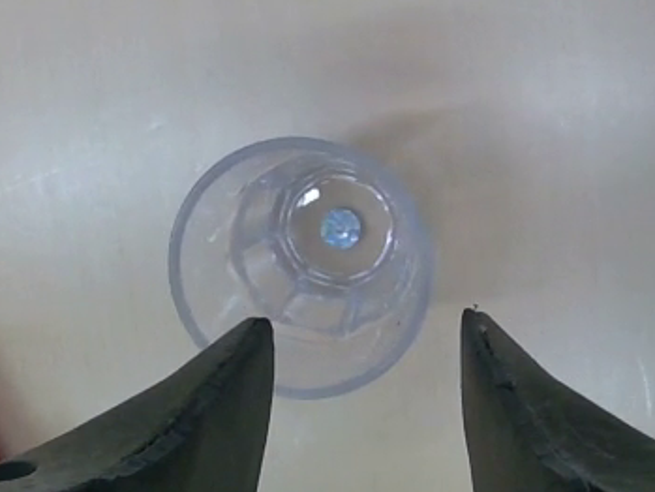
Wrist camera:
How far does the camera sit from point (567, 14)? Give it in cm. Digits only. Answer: 22.6
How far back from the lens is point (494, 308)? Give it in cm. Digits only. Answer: 24.7
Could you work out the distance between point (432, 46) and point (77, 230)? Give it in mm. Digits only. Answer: 135
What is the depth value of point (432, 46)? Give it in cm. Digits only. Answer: 23.4
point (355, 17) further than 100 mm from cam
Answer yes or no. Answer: Yes.
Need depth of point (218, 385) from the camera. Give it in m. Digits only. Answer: 0.107
